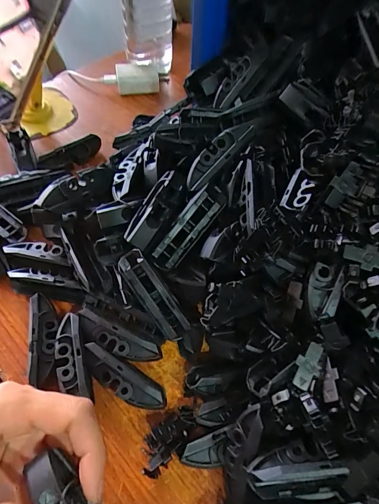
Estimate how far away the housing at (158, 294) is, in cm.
24.1
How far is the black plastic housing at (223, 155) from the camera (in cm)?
25.9
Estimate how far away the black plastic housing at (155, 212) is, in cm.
23.9
